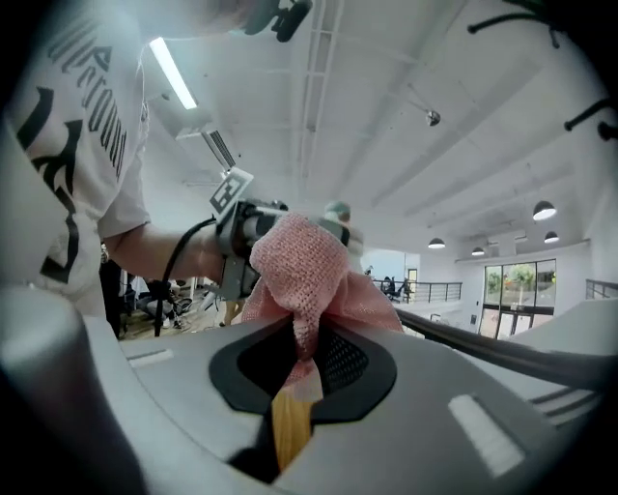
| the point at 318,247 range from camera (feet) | 0.3 |
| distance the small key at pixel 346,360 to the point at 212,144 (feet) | Small key not found |
